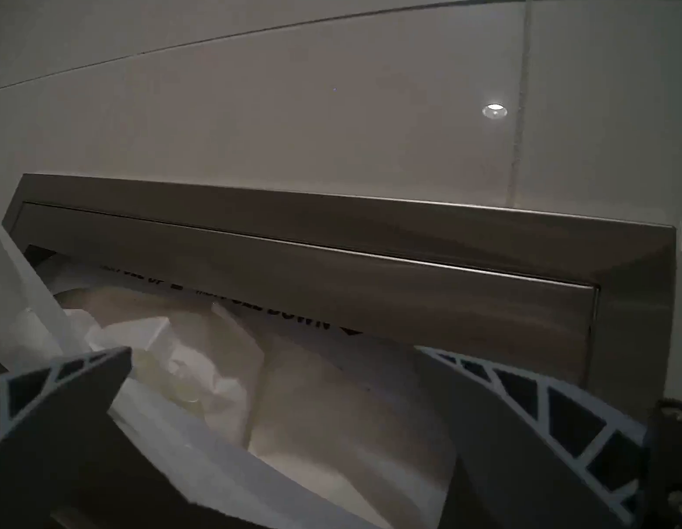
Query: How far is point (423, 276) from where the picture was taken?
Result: 174mm
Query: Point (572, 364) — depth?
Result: 146mm
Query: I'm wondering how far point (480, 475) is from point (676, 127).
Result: 162mm
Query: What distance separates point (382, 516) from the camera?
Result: 158mm
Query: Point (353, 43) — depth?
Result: 235mm
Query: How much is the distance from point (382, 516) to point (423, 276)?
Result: 92mm
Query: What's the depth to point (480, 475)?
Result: 87mm
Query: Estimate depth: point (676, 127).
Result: 160mm
